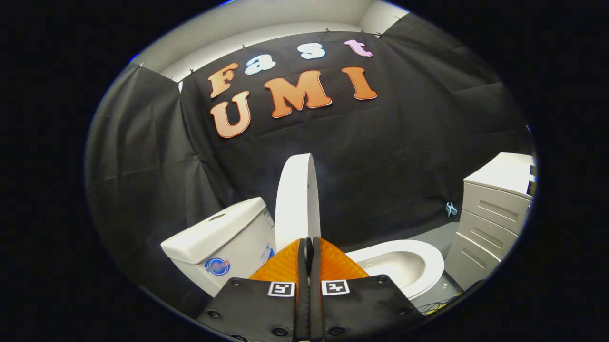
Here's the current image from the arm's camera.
Seen from the camera, of the cloth wall @ 390,156 and point 345,289 the further one is the cloth wall @ 390,156.
Between point 204,246 and point 221,161, the one more in the foreground is point 204,246.
The estimated depth of point 312,109 from the camera is 0.92 m.
Point 225,148 appears at a camera distance of 1.02 m.
